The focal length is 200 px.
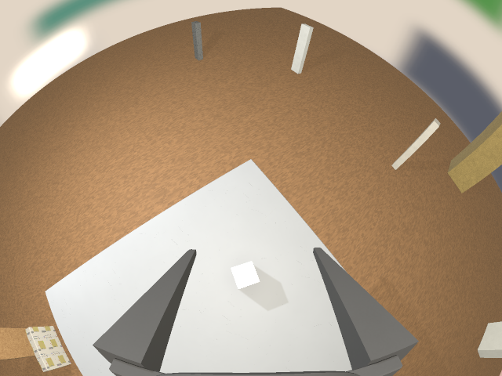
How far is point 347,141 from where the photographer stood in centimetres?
169.4

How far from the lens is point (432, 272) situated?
3.781 feet

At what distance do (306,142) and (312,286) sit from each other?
1.41m

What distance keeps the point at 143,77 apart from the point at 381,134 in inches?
111.06

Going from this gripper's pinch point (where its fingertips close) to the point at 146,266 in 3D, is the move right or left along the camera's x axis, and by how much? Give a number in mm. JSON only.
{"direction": "left", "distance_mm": 244}

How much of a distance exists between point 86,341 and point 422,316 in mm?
2048

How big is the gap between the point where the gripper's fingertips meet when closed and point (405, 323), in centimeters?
174.8

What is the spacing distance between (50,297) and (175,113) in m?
1.71

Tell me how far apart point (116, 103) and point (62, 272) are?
1.76 meters

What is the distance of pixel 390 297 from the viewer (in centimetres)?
108.0

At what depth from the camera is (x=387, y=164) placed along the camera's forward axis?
162.3 centimetres

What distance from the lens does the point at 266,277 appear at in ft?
1.37

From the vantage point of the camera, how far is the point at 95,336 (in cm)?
29.7

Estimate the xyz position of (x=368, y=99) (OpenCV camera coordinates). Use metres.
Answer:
(1.480, -1.107, 2.086)

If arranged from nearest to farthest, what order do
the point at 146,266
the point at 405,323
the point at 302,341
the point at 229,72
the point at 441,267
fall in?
the point at 302,341, the point at 146,266, the point at 405,323, the point at 441,267, the point at 229,72

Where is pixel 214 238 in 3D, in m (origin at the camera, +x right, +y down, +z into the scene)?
(-0.085, 0.114, 0.449)

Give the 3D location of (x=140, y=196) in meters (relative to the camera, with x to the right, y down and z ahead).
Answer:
(-0.790, 0.059, 1.311)

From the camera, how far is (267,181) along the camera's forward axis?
52.6cm

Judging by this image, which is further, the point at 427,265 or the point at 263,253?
the point at 427,265

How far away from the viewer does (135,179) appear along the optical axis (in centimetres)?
136.6

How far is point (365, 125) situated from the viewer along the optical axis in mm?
1839

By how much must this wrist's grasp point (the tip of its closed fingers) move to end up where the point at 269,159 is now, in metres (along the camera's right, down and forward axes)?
(0.137, -0.255, 1.409)

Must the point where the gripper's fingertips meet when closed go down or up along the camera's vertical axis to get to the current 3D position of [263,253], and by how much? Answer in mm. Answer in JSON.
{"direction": "down", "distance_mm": 109}

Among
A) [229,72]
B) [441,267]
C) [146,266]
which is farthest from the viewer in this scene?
[229,72]

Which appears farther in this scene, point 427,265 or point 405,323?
point 427,265

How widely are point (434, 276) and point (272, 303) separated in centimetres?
179.9

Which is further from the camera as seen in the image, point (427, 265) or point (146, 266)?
point (427, 265)
